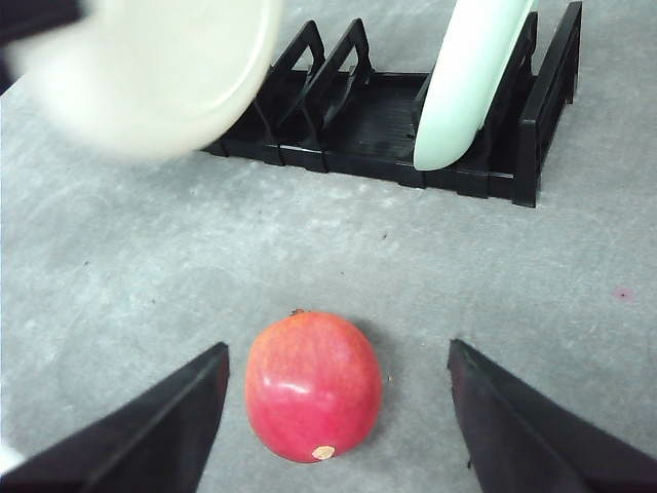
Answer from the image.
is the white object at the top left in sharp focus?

no, it's quite blurry.

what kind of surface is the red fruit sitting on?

it's sitting on a plain grey surface with some small marks on it.

Going by depth from the camera, is the pomegranate @ (313, 385) the nearer one relative to point (590, 114)? Return a boolean.

True

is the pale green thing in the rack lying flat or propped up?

it's propped up on its edge in the rack.

Which object lies further away from the lens, point (166, 223) or point (525, 369)?

In this photo, of point (166, 223) and point (525, 369), the more distant one is point (166, 223).

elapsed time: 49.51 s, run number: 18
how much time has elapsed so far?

49.51 s have elapsed.

camera to point (437, 397) distance pls

The distance between the camera and point (437, 397) comes out to 0.273 metres.

